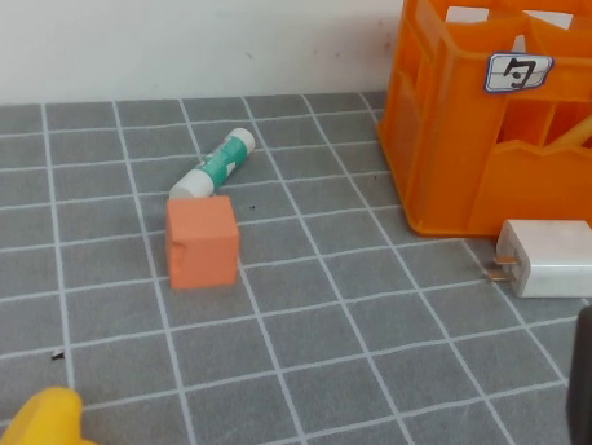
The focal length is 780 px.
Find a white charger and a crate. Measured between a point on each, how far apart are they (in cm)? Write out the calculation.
White charger: at (548, 258), depth ~ 46.1 cm
Crate: at (468, 128), depth ~ 46.6 cm
Gap in the image plane ~ 8.9 cm
Depth gap = 46.6 - 46.1 = 0.5 cm
Straight-line distance = sqrt(gap in the image plane**2 + depth gap**2) = sqrt(8.9**2 + 0.5**2) = 8.9 cm
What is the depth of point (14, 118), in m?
0.58
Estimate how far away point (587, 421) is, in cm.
10.4
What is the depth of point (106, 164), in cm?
54.5
